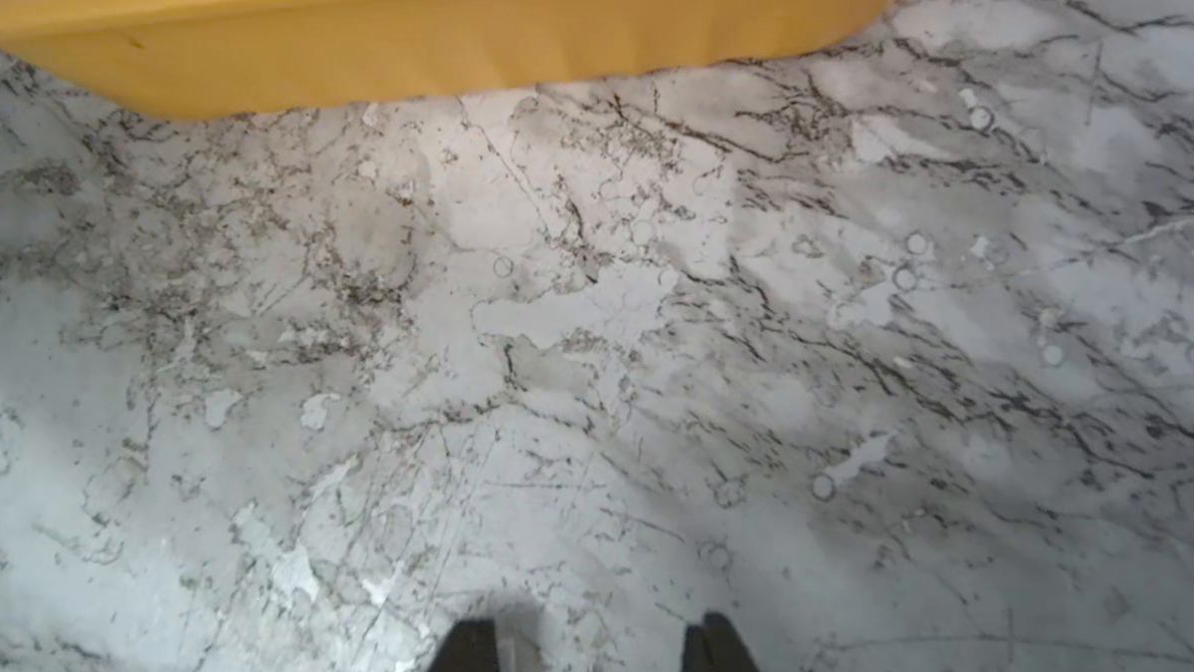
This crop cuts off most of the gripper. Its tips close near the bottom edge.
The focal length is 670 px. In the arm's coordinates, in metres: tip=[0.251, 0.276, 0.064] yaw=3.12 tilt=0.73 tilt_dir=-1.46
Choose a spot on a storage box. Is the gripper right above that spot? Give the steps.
Storage box: at (380, 7)
Spot straight below the gripper: (620, 597)
Error right in the image ≈ -0.039 m
Error up in the image ≈ 0.099 m
Image right, in the arm's axes = (cos(yaw), sin(yaw)) = (cos(3.12), sin(3.12)) = (-1.000, 0.022)
Image up, in the arm's axes = (-sin(yaw), cos(yaw)) = (-0.022, -1.000)
Move = error right × image right + error up × image up = -0.039 × (-1.000, 0.022) + 0.099 × (-0.022, -1.000) = (0.037, -0.100) m
Target = tip + move = (0.251, 0.276) + (0.037, -0.100) = (0.288, 0.176) m
Distance to move = √(0.037² + (-0.100)²) = 0.107 m
Lined up (within 0.02 m)? 0.107 ≥ 0.02, so no
